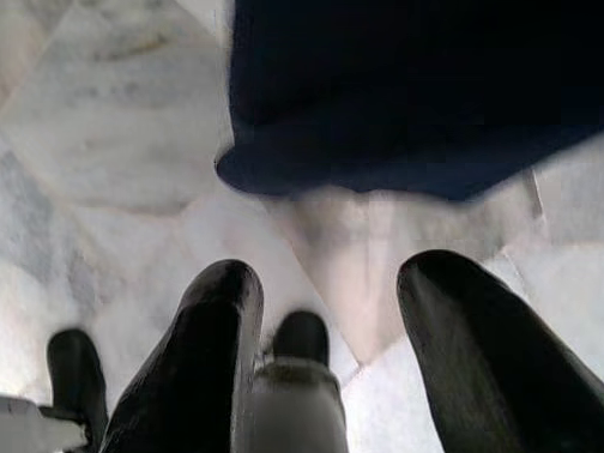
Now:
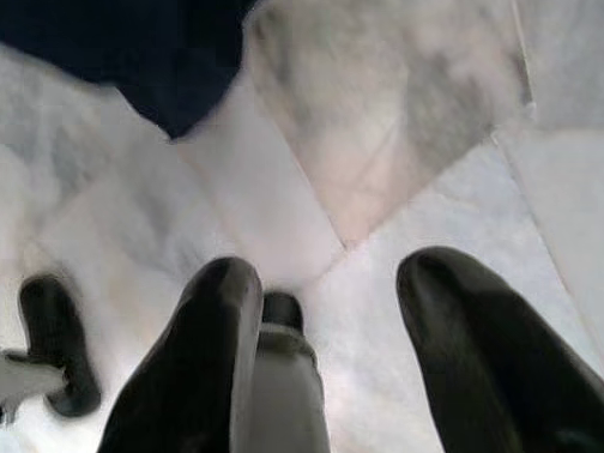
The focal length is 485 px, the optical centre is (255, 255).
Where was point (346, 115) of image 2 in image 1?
[356, 233]
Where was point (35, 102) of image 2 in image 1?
[49, 226]
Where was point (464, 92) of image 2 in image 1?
[475, 208]
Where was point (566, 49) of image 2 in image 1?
[574, 162]
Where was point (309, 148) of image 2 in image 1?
[321, 266]
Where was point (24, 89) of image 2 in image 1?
[38, 213]
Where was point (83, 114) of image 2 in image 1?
[96, 237]
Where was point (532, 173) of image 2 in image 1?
[544, 286]
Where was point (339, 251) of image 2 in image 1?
[354, 367]
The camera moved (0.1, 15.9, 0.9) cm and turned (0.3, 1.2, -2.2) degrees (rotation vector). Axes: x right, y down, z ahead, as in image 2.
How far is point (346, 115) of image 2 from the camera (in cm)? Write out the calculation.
In image 1: (356, 233)
Lens distortion: small
With the camera's turn undone = (356, 233) rotated by (-0.3, -1.2, 2.2) degrees = (346, 239)
Shift in y = 239 − 115 = 124 px
Pixels from centre = 239 − 255 = -16 px
Depth = (focal length × move down − pixels from centre × move ahead) ÷ shift = (485 × 15.9 − (-16) × 0.9) ÷ 124 = (7711.5 − (-14.4)) ÷ 124 = 7725.9 ÷ 124 = 62.3 cm
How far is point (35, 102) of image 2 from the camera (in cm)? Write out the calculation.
In image 1: (49, 226)
Lens distortion: small
With the camera's turn undone = (49, 226) rotated by (-0.3, -1.2, 2.2) degrees = (38, 220)
Shift in y = 220 − 102 = 118 px
Pixels from centre = 220 − 255 = -35 px
Depth = (focal length × move down − pixels from centre × move ahead) ÷ shift = (485 × 15.9 − (-35) × 0.9) ÷ 118 = (7711.5 − (-31.5)) ÷ 118 = 7743 ÷ 118 = 65.6 cm
